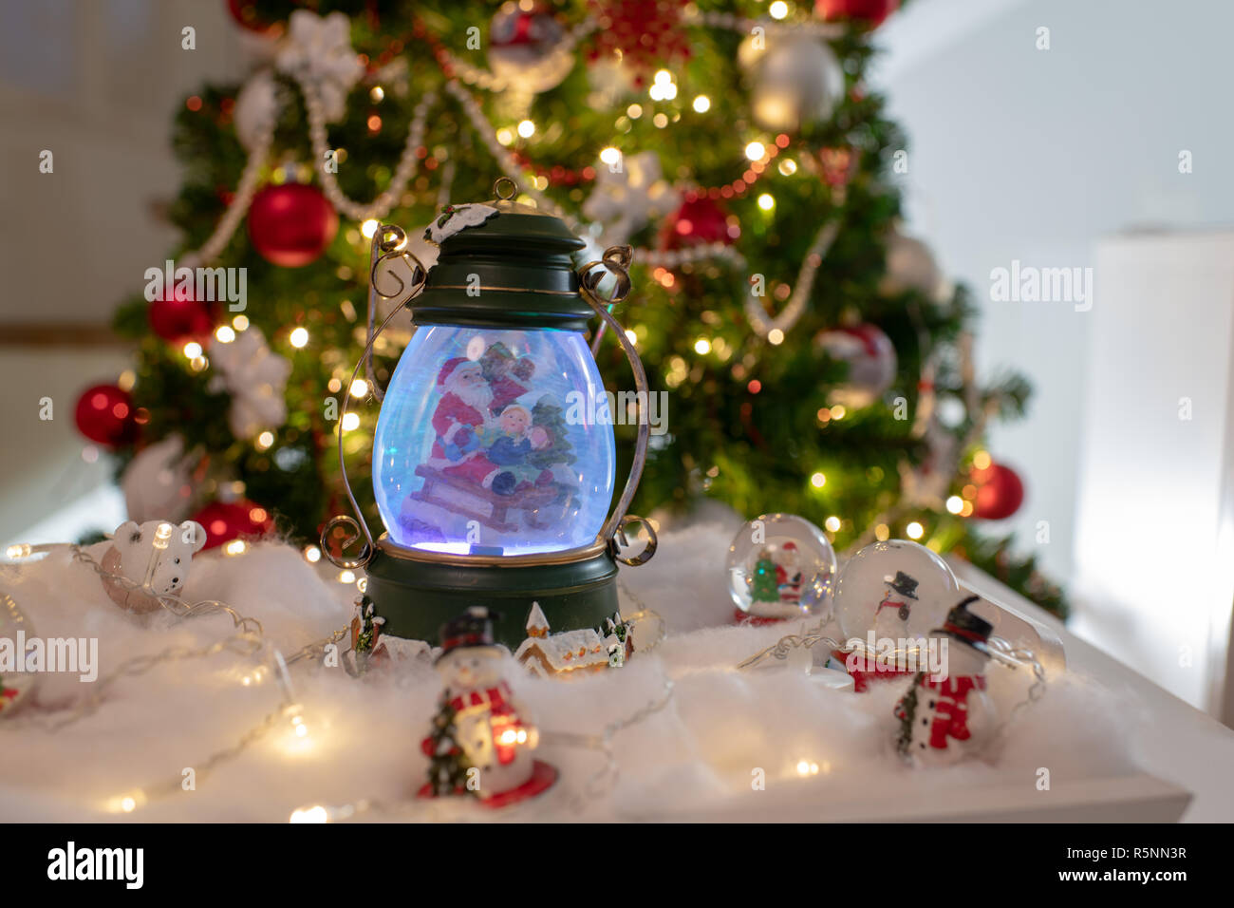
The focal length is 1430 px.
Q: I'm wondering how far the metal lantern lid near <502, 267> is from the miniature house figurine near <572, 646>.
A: 17.0 cm
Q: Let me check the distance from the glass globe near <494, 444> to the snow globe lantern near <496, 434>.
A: 0.4 cm
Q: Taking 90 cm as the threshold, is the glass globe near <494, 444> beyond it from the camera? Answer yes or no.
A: No
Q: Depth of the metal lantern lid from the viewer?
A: 63.0 cm
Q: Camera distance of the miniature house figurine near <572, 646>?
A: 62.8 cm
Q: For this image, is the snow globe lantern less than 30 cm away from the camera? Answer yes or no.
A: No
